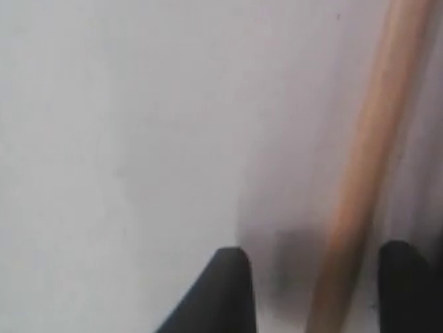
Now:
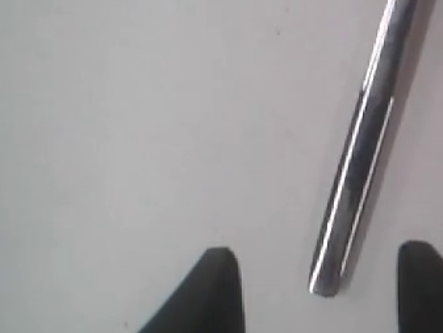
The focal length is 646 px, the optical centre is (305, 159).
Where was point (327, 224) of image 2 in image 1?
out of view
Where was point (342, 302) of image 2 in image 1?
out of view
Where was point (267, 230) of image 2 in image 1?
out of view
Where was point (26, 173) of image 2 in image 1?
out of view
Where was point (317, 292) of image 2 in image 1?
out of view
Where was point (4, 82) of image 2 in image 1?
out of view
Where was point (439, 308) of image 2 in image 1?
on the gripper
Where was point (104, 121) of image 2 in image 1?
out of view
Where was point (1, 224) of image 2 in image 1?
out of view
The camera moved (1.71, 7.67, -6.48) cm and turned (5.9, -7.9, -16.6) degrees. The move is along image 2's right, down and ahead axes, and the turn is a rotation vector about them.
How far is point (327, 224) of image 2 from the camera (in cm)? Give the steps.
Match in image 1: out of view, so can't triangulate
Estimated depth ≈ 18.9 cm
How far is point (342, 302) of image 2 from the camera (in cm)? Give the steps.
Match in image 1: out of view, so can't triangulate
Estimated depth ≈ 19.2 cm
